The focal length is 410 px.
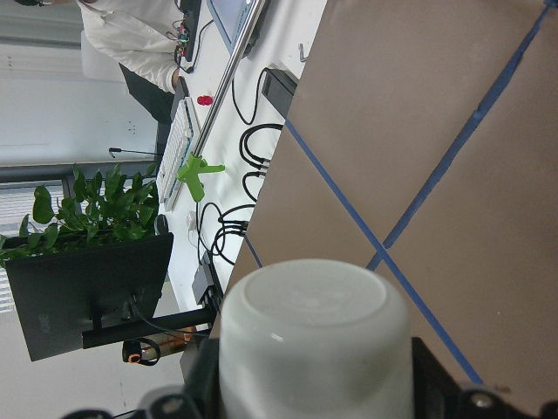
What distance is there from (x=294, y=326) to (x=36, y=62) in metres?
3.611

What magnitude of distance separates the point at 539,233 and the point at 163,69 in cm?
145.8

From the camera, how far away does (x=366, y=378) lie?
10.4 cm

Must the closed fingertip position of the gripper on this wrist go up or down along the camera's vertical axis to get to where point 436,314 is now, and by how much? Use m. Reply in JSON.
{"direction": "down", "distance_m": 0.040}

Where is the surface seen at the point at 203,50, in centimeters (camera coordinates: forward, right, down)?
(99.0, -18.8, -38.9)

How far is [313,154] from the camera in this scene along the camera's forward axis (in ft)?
1.693

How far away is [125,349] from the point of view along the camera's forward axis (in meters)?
1.168

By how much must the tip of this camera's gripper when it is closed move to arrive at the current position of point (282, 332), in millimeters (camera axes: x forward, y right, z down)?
(-54, -11, -26)

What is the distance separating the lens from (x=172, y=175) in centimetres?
123.6

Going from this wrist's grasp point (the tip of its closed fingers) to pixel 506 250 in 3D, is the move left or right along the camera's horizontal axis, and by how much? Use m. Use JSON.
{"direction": "right", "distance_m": 0.161}

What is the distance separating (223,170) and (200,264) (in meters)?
0.317

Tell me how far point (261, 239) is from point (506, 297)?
405 millimetres

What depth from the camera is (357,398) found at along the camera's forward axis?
0.337 ft

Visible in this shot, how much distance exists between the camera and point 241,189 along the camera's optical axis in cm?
88.6

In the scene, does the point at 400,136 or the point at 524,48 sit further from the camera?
the point at 400,136

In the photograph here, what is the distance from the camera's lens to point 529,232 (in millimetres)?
295

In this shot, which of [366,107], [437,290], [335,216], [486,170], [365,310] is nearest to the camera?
[365,310]

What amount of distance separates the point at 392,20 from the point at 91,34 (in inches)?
52.37

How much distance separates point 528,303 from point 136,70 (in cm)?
152.1

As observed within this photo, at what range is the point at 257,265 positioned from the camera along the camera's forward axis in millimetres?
688

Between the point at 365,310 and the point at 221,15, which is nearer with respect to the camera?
the point at 365,310

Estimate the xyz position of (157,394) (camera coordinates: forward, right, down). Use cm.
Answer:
(11.1, -3.4, 5.1)

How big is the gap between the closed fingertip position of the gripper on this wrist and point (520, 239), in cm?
22.1

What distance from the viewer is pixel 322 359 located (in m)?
0.102

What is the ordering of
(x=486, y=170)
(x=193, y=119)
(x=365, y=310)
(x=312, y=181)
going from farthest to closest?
(x=193, y=119), (x=312, y=181), (x=486, y=170), (x=365, y=310)

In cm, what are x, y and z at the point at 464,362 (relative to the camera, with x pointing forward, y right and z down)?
(35.4, 16.0, 13.4)

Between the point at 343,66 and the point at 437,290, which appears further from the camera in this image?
the point at 343,66
